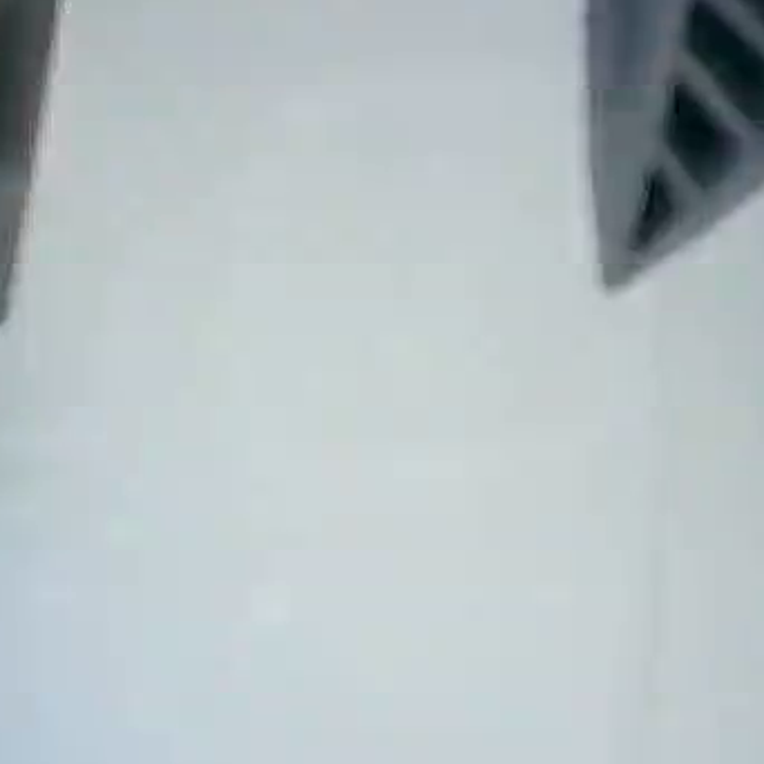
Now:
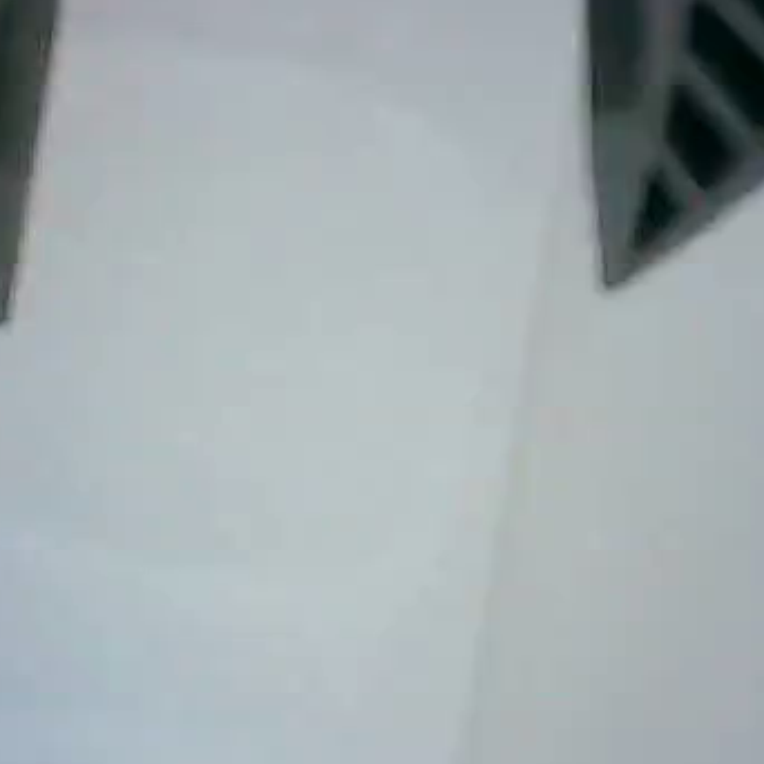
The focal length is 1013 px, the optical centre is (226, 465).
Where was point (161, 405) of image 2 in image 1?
[58, 722]
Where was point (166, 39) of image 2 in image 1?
[30, 447]
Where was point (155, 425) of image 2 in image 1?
[54, 740]
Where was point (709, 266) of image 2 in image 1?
[457, 546]
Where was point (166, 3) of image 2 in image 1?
[27, 423]
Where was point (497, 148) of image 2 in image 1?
[283, 486]
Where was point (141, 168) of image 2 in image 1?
[22, 542]
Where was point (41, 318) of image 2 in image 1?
out of view
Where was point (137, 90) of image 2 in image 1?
[13, 486]
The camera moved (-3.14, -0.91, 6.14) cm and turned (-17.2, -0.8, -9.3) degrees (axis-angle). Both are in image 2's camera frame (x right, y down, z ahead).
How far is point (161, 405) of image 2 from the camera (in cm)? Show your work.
Same point in image 1: (58, 722)
Lens distortion: small
Without the rotation = (58, 722) rotated by (17.2, 0.8, 9.3) degrees = (63, 385)
Parallax in x = 63 − 161 = -98 px
Pixels from centre = 63 − 226 = -163 px
Depth = (focal length × move right − pixels from centre × move ahead) ÷ parallax = (1013 × (-3.14) − (-163) × 6.14) ÷ (-98) = (-3180.82 − (-1000.82)) ÷ (-98) = -2180 ÷ (-98) = 22.2 cm
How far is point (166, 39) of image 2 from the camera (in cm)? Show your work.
Same point in image 1: (30, 447)
Lens distortion: small
Without the rotation = (30, 447) rotated by (17.2, 0.8, 9.3) degrees = (65, 100)
Parallax in x = 65 − 166 = -101 px
Pixels from centre = 65 − 226 = -161 px
Depth = (focal length × move right − pixels from centre × move ahead) ÷ parallax = (1013 × (-3.14) − (-161) × 6.14) ÷ (-101) = (-3180.82 − (-988.54)) ÷ (-101) = -2192.28 ÷ (-101) = 21.7 cm
